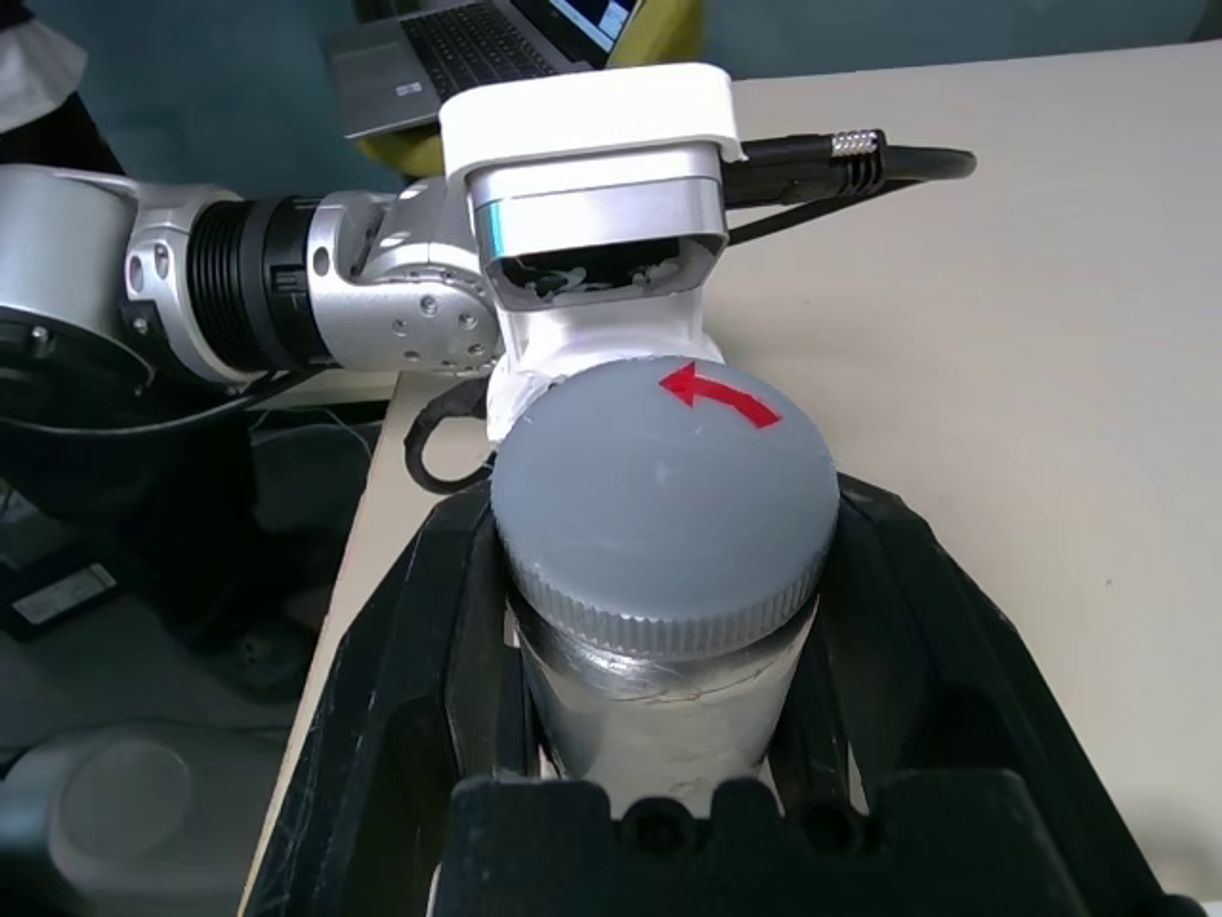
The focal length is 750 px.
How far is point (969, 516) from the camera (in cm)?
30.8
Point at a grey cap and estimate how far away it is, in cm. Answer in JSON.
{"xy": [669, 495], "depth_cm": 10.3}
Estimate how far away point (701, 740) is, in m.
0.111
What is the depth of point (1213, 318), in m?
0.376
